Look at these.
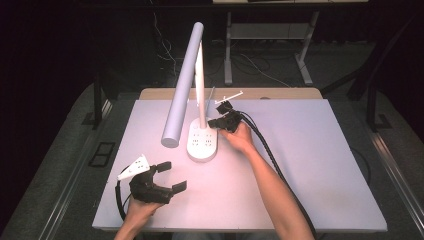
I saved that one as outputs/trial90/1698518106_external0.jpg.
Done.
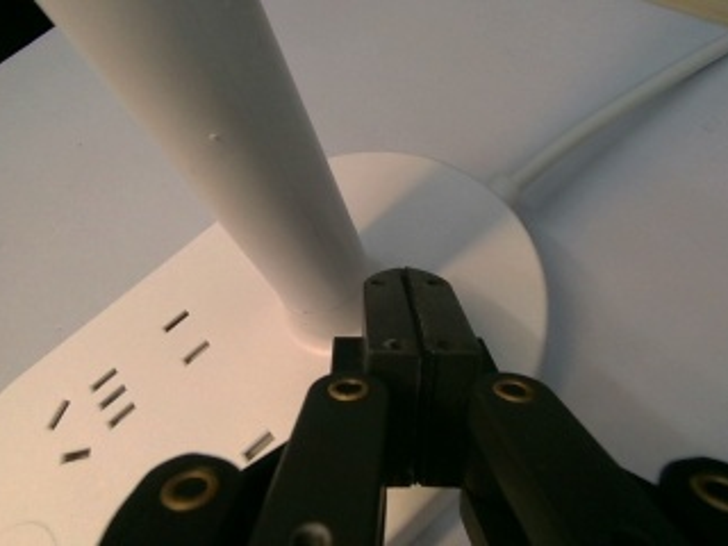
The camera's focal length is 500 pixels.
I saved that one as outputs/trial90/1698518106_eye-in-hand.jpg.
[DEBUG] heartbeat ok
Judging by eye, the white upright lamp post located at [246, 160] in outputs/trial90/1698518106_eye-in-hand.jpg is 0.07 meters from the camera.
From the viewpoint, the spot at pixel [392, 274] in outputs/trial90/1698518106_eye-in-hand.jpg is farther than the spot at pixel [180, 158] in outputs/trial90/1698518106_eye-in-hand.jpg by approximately 0.03 meters.
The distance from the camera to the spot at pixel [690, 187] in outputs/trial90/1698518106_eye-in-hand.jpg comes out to 0.15 meters.
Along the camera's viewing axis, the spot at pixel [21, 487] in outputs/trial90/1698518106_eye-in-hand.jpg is 0.12 meters out.
